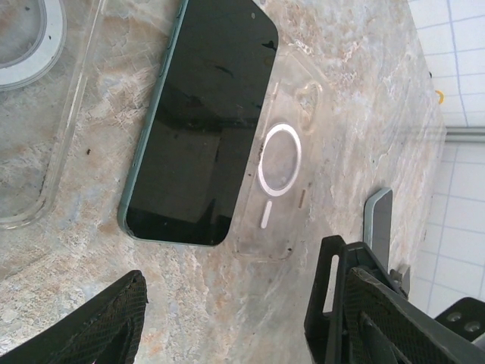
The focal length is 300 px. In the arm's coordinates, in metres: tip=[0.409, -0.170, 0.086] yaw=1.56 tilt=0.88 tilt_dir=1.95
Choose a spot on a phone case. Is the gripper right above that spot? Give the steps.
Phone case: at (284, 162)
Where the gripper would land: (135, 235)
Offset right in the picture: about 0.131 m
Offset up in the picture: about 0.022 m
Picture right, in the arm's axes = (cos(yaw), sin(yaw)) = (cos(1.56), sin(1.56)) = (0.011, 1.000)
Picture up, in the arm's axes = (-sin(yaw), cos(yaw)) = (-1.000, 0.011)
Move = offset right * picture right + offset up * picture up = 0.131 * (0.011, 1.000) + 0.022 * (-1.000, 0.011) = (-0.021, 0.131) m
New position = tip + move = (0.409, -0.170) + (-0.021, 0.131) = (0.388, -0.039) m
Distance to move = sqrt((-0.021)^2 + 0.131^2) = 0.133 m
Lined up (within 0.02 m)? 0.133 >= 0.02, so no
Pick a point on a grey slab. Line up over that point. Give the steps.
Grey slab: at (379, 220)
Where the gripper would land: (135, 235)
Offset right in the picture: about 0.328 m
Offset up in the picture: about -0.069 m (measured in the arm's xy plane; from this camera angle, the point appears above the landing spot)
Picture right, in the arm's axes = (cos(yaw), sin(yaw)) = (cos(1.56), sin(1.56)) = (0.011, 1.000)
Picture up, in the arm's axes = (-sin(yaw), cos(yaw)) = (-1.000, 0.011)
Move = offset right * picture right + offset up * picture up = 0.328 * (0.011, 1.000) + (-0.069) * (-1.000, 0.011) = (0.073, 0.327) m
New position = tip + move = (0.409, -0.170) + (0.073, 0.327) = (0.482, 0.157) m
Distance to move = sqrt(0.073^2 + 0.327^2) = 0.335 m
Lined up already (within 0.02 m)? 0.335 >= 0.02, so no
